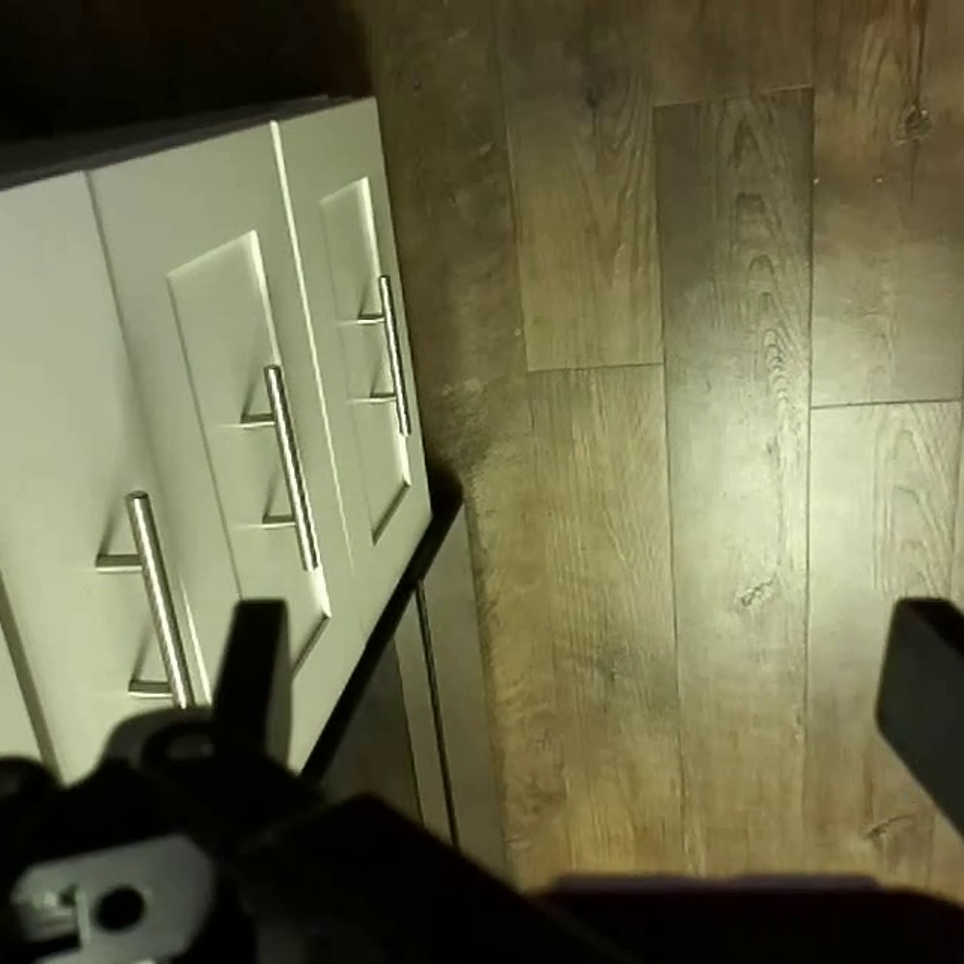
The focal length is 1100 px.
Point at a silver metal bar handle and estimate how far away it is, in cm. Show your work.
Position in the image: (269, 373)
Edges: (272, 366), (313, 568)
Apparent size = √((313 - 272)² + (568 - 366)²) = 206 px
True size ≈ 15.2 cm
Depth = focal length × true size / apparent size = 1100 × 15.2 / 206 = 81.2 cm
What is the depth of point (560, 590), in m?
1.406
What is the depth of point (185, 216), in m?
0.691
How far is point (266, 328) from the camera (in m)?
0.815
